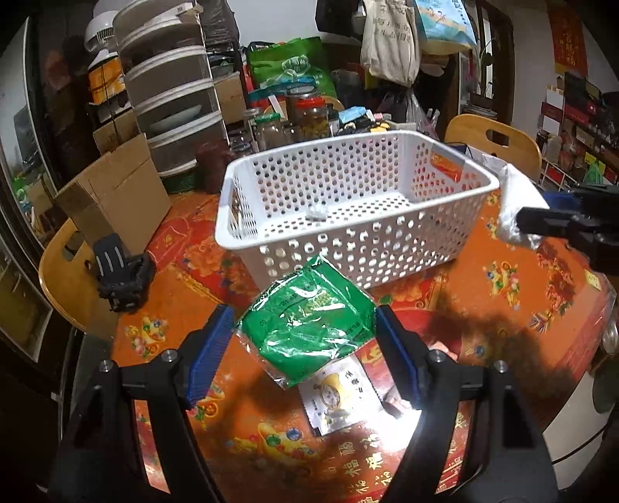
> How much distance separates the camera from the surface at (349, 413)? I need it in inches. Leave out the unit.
6.8
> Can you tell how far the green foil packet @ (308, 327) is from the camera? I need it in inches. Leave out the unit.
4.4
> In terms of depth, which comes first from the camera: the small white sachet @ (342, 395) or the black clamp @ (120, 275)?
small white sachet
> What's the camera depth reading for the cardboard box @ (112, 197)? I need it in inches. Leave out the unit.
12.3
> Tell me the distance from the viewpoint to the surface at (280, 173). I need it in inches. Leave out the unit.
13.9
